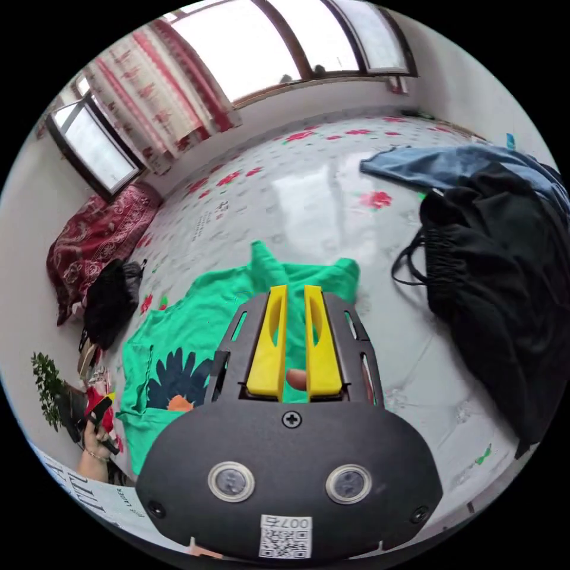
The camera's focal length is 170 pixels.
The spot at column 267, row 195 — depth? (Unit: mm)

It's roughly 545 mm from the lens.

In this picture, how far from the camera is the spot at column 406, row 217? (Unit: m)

Close to 0.313 m.

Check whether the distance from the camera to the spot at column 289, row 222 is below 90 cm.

Yes.

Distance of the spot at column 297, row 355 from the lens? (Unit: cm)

The spot at column 297, row 355 sits about 23.7 cm away.

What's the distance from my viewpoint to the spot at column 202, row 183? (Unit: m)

I'd estimate 0.995 m.

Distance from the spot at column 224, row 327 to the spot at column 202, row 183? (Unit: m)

Estimated: 1.194 m.

